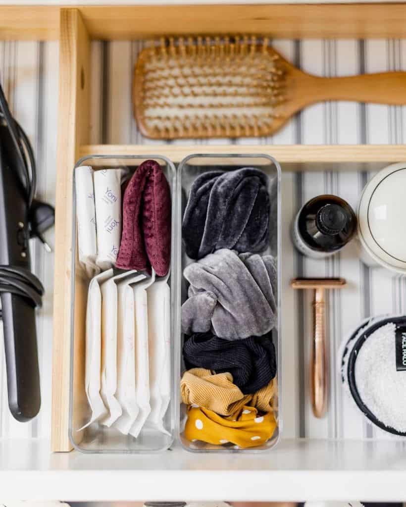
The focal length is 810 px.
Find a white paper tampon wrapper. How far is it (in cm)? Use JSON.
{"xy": [85, 219], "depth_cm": 61.7}
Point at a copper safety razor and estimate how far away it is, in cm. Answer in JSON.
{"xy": [318, 339], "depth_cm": 68.2}
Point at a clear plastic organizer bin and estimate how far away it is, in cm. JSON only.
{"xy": [183, 259], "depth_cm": 64.1}
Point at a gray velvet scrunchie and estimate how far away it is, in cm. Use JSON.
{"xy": [230, 295], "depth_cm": 60.7}
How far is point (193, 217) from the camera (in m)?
0.628
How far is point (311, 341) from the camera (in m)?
0.693
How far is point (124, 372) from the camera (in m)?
0.613
